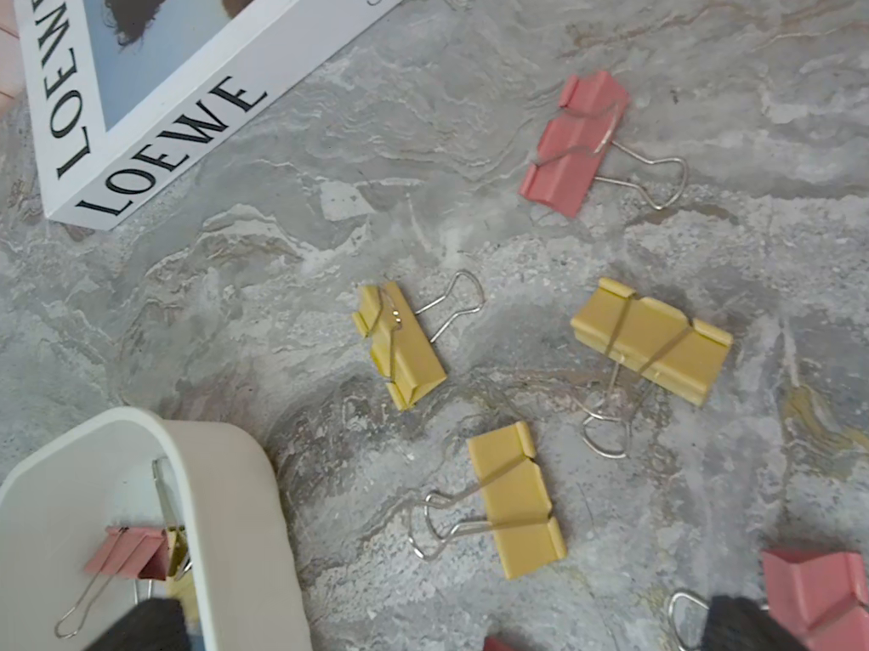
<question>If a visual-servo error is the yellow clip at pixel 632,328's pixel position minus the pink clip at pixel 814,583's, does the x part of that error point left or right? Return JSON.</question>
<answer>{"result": "left"}</answer>
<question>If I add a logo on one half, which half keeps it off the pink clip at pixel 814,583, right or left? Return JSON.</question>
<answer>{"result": "left"}</answer>
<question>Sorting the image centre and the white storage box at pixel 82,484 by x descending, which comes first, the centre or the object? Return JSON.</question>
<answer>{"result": "the centre"}</answer>
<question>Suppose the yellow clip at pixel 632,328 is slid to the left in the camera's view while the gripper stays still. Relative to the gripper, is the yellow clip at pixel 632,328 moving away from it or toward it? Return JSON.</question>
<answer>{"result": "toward it"}</answer>
